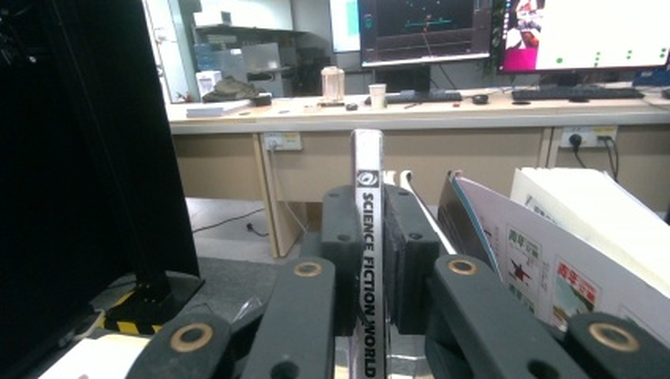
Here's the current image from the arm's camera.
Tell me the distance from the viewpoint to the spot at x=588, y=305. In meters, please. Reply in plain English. The photo places the spot at x=588, y=305 at a depth of 0.14 m.
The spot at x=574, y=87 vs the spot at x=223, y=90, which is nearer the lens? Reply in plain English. Measured from the camera, the closer of the spot at x=574, y=87 and the spot at x=223, y=90 is the spot at x=574, y=87.
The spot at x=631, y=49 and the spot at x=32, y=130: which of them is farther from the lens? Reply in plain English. In terms of distance to the camera, between the spot at x=631, y=49 and the spot at x=32, y=130 the larger belongs to the spot at x=631, y=49.
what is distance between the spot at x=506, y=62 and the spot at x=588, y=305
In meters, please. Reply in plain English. As the crow flies, the spot at x=506, y=62 to the spot at x=588, y=305 is 1.68 m.
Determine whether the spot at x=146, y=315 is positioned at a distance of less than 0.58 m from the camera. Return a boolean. False
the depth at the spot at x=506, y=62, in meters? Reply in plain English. As far as I can tell, the spot at x=506, y=62 is 1.54 m from the camera.
